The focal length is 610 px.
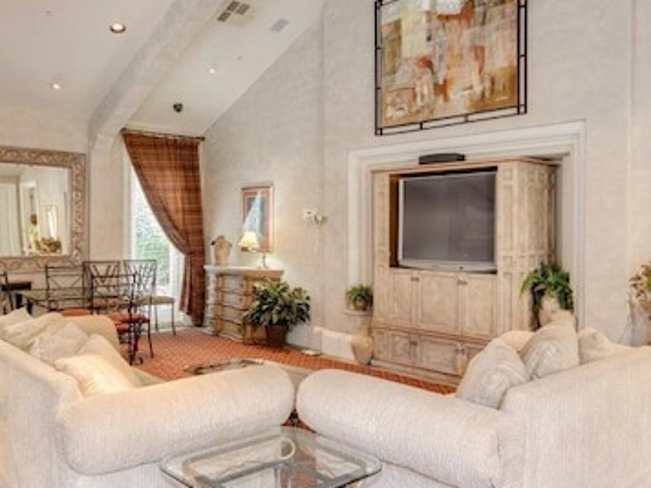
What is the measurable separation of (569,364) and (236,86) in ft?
20.7

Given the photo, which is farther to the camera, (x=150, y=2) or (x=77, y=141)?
(x=77, y=141)

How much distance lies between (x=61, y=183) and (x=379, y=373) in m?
4.62

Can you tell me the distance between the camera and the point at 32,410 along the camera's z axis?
8.74 ft

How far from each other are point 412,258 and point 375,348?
99cm

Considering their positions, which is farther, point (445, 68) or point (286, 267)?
point (286, 267)

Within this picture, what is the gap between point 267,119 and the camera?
784 cm

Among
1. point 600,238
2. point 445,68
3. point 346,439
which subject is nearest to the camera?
point 346,439

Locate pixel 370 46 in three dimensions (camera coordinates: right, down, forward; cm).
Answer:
(47, -204, 626)

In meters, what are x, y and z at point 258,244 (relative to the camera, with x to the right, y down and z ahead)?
(-0.85, 0.00, 7.82)

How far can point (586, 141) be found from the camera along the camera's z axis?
4.68 meters

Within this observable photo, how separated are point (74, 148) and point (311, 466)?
6.47 meters

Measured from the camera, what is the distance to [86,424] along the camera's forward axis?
7.37 ft

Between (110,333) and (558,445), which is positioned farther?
(110,333)

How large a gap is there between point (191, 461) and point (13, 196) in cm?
604

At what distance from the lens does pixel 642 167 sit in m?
4.42

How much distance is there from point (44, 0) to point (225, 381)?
458 cm

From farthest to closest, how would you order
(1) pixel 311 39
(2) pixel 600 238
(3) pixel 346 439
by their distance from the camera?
(1) pixel 311 39 > (2) pixel 600 238 > (3) pixel 346 439

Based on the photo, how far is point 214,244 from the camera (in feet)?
27.3

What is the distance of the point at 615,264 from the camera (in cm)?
455

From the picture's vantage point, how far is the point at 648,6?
435 cm

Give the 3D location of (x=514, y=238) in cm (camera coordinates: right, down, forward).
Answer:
(155, -5, 495)

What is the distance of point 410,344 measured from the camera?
19.0 feet
